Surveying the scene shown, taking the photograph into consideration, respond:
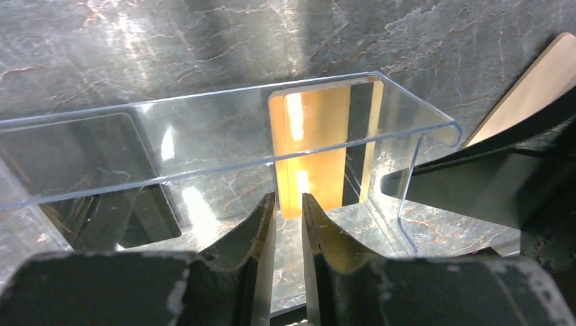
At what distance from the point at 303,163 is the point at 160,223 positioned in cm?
9.7

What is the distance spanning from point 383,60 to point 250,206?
119 millimetres

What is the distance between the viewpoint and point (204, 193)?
17.9cm

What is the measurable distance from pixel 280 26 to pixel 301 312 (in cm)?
27.3

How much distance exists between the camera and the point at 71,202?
0.521ft

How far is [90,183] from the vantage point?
14.2 centimetres

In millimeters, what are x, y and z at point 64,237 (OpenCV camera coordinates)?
(-134, 43, 171)

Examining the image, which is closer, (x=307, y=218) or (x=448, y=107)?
(x=307, y=218)

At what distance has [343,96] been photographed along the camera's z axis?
0.518 ft

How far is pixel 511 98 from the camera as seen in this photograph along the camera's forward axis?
0.639 ft

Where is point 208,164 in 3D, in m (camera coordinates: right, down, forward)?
(-0.046, 0.000, 0.161)

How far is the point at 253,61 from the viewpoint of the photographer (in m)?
0.140

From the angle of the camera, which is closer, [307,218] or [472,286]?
[472,286]

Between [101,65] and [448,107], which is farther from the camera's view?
[448,107]

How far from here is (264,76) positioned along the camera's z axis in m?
0.146

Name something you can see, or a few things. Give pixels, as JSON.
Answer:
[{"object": "clear sleeve", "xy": [204, 145]}, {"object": "gold card", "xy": [319, 156]}]

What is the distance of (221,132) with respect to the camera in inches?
6.12

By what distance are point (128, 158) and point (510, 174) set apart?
18.5 centimetres
